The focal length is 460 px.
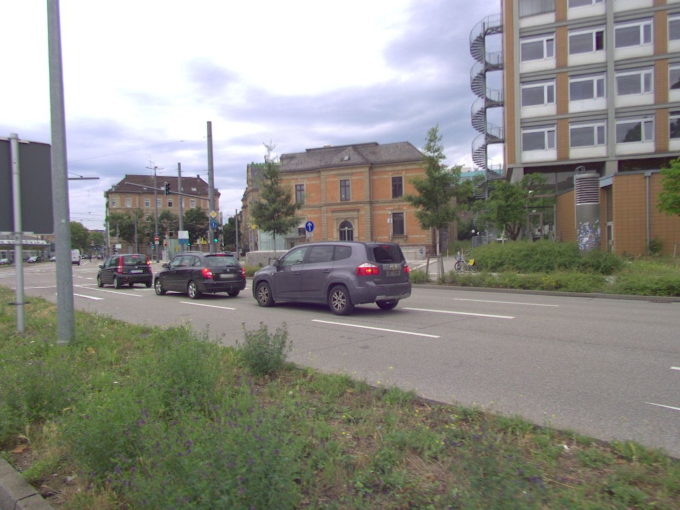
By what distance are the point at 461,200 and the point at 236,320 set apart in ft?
37.8

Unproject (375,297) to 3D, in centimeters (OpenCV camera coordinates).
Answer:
(73, 85, 966)

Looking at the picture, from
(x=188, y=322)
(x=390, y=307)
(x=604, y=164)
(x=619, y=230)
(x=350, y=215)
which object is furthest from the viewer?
(x=350, y=215)

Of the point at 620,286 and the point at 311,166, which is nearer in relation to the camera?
the point at 620,286

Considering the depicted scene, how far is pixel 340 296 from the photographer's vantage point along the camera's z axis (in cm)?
1009

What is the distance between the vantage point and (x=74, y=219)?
6284mm

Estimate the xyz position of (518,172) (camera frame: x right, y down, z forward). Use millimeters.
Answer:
(14717, -6603, 38537)

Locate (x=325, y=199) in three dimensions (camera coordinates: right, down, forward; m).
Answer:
(-1.80, -6.49, 55.86)

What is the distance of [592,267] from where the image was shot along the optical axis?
19673 millimetres

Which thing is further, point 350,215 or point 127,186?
point 350,215

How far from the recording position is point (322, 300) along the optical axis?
34.0 feet

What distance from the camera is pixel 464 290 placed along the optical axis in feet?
56.2

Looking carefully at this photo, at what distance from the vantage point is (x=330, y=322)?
953 cm

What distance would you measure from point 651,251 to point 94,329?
2734 cm

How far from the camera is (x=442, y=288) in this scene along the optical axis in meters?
18.1

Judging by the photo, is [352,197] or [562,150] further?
[352,197]

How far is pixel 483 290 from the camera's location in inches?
665

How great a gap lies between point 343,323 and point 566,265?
48.1ft

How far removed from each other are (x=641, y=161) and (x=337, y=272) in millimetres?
35692

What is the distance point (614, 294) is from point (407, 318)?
7567 mm

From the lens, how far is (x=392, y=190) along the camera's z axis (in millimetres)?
54392

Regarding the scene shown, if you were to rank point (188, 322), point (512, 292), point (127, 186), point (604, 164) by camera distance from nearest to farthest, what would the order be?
1. point (188, 322)
2. point (512, 292)
3. point (127, 186)
4. point (604, 164)

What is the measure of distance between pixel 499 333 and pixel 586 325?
2.13 m
